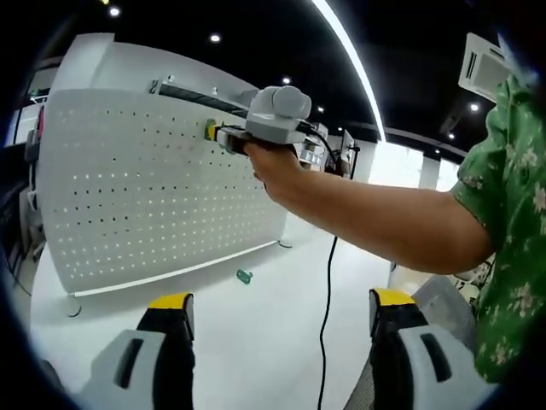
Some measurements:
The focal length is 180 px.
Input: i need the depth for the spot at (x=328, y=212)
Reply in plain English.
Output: The spot at (x=328, y=212) has a depth from the camera of 20.0 centimeters.
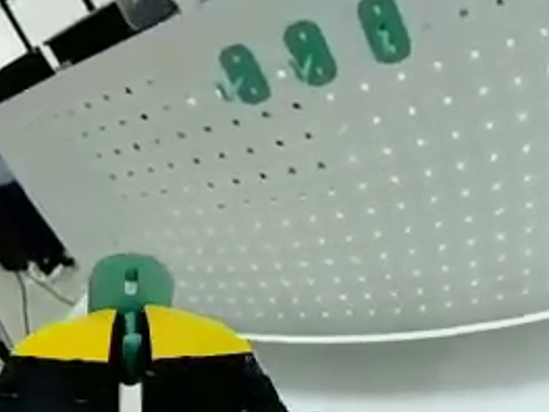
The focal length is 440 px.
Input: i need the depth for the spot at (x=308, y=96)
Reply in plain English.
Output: The spot at (x=308, y=96) has a depth from the camera of 29.6 centimeters.
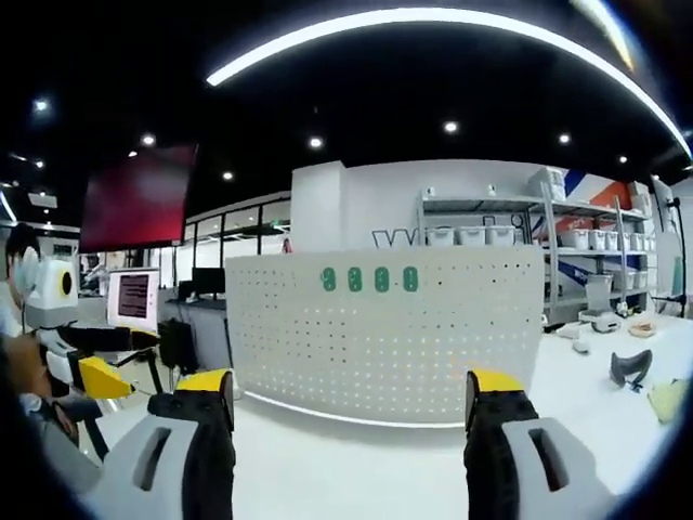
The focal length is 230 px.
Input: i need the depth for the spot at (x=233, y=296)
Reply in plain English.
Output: The spot at (x=233, y=296) has a depth from the camera of 52.0 centimeters.
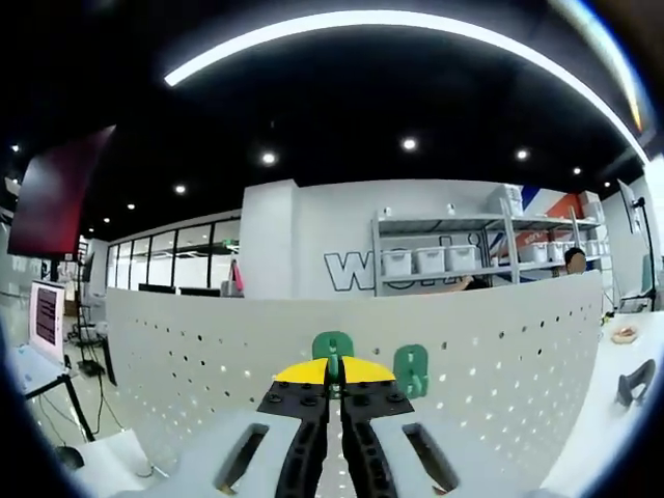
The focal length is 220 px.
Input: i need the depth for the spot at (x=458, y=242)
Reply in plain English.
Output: The spot at (x=458, y=242) has a depth from the camera of 244.7 centimeters.
